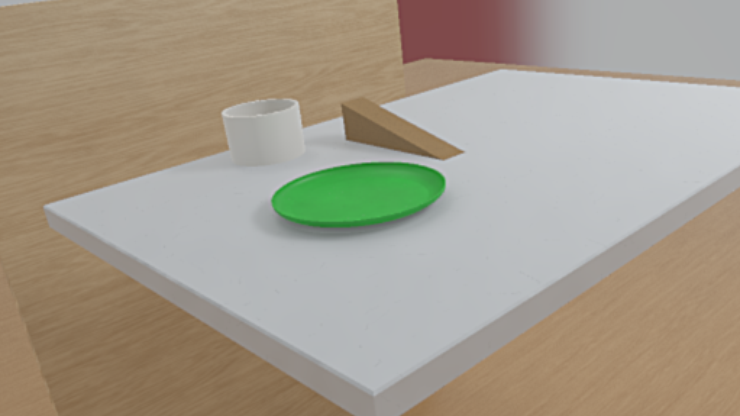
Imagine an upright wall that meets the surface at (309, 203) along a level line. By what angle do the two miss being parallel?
90°.

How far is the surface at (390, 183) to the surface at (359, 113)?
198 mm.

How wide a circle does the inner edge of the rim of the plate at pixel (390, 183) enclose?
184 mm.

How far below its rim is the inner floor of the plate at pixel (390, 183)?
13 mm.

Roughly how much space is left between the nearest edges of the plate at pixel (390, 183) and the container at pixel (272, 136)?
119 mm.

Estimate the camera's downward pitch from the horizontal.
20°.

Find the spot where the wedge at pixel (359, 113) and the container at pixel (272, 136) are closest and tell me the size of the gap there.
60 mm.

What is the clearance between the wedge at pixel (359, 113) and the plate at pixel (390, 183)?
64 mm.

